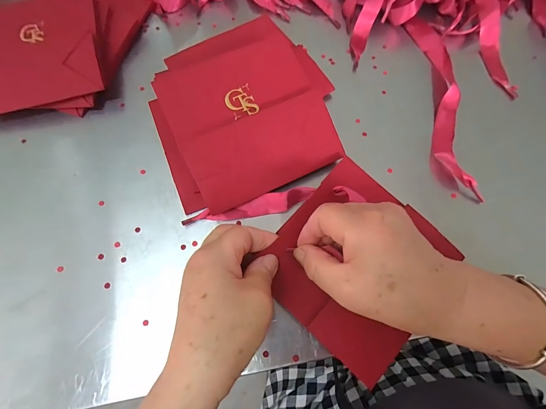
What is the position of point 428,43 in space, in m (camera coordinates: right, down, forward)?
(0.184, -0.191, 0.335)

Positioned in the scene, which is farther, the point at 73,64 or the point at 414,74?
the point at 414,74

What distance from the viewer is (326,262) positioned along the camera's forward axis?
202 millimetres

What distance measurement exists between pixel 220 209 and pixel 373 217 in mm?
137

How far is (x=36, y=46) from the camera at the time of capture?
0.306 meters

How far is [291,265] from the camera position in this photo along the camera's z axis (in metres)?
0.230

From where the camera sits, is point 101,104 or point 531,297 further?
point 101,104

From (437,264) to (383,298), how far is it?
4.4 cm

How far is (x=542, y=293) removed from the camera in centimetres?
18.1

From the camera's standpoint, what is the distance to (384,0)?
13.34 inches

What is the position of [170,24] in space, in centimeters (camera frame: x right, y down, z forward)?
(-12.9, -22.8, 35.8)

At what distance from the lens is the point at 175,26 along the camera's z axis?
0.357 meters

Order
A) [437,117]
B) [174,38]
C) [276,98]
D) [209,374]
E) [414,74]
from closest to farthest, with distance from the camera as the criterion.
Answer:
[209,374] → [276,98] → [437,117] → [174,38] → [414,74]

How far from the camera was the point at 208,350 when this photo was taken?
0.513 ft

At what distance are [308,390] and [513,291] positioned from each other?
281 mm

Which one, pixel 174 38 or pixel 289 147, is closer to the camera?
pixel 289 147

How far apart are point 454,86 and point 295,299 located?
0.280 m

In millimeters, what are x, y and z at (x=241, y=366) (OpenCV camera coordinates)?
(-18, 94, 164)

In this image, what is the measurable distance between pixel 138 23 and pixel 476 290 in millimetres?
436

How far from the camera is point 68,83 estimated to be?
0.971 feet

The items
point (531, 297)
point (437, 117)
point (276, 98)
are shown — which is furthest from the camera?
point (437, 117)

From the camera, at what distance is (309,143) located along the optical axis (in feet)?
0.905
